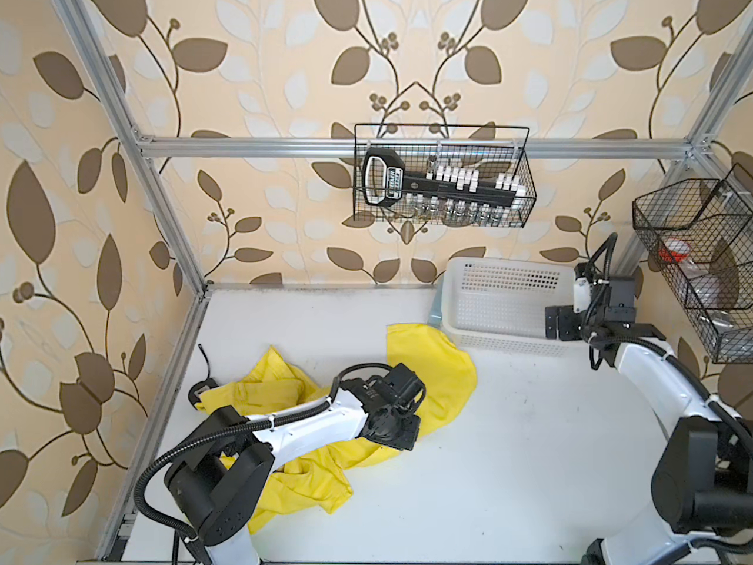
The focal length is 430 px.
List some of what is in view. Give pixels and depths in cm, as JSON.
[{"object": "red capped item in basket", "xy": [676, 250], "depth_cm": 82.1}]
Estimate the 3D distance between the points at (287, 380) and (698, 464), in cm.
76.2
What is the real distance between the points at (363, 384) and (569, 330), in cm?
43.4
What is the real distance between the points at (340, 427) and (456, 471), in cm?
41.6
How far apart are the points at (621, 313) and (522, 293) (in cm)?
48.0
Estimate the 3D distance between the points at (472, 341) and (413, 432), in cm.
35.3
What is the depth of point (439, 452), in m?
0.935
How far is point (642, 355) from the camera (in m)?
0.598
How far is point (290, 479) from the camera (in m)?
0.819
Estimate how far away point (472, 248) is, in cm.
116.8
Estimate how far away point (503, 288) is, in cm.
119.2
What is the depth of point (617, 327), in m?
0.660
